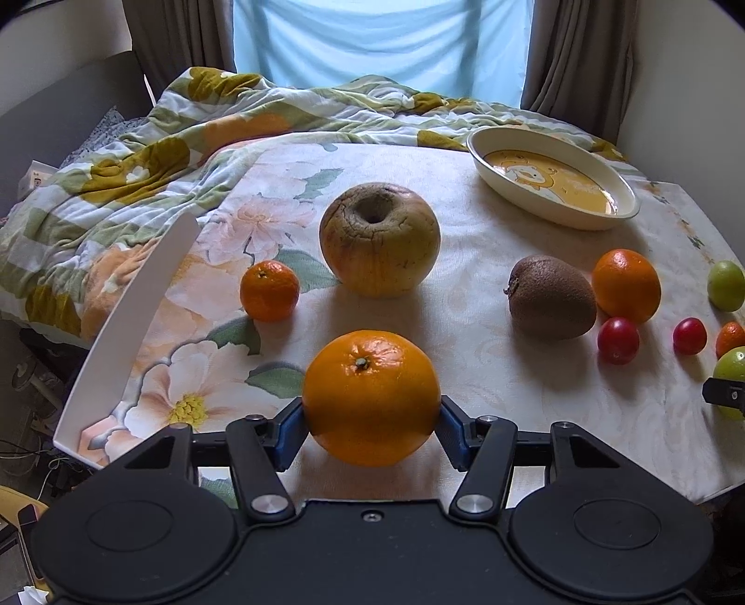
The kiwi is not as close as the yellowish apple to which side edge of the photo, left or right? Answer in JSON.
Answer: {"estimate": "left"}
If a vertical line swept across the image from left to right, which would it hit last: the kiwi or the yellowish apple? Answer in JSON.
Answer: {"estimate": "the kiwi"}
